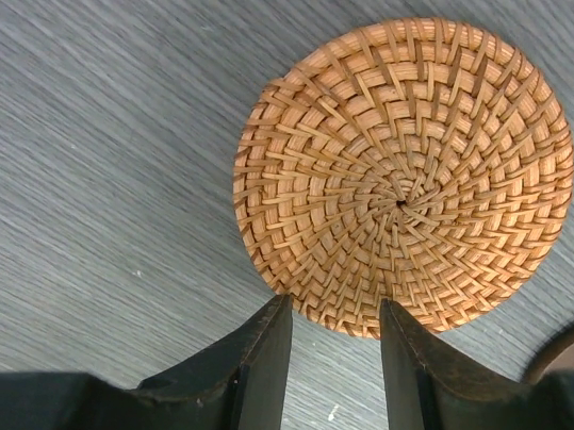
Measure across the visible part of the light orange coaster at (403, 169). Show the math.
Physical span ≈ 10.3 cm
Edge pixels: (234, 193), (571, 160)
Span in the image = √((571 - 234)² + (193 - 160)²) = 339 px
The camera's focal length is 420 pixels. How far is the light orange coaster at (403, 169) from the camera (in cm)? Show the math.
Depth = focal length × physical span / span in the image = 420 × 10.3 / 339 = 12.8 cm
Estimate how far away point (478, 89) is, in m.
0.116
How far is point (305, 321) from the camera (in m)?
0.161
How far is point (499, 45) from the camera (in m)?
0.111
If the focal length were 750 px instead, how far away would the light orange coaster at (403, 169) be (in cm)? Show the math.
Depth = focal length × physical span / span in the image = 750 × 10.3 / 339 = 22.8 cm
